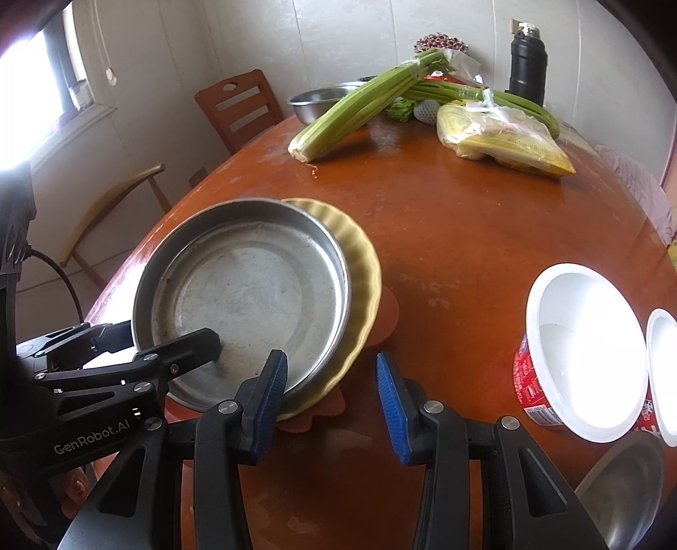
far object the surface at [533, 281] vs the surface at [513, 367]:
the surface at [533, 281]
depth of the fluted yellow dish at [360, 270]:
144 mm
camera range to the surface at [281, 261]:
166 mm
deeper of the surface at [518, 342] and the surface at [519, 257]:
the surface at [519, 257]
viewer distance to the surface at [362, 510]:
102 mm
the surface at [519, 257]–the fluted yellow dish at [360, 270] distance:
156 mm
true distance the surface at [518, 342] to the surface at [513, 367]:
21 mm
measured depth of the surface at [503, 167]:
282 mm
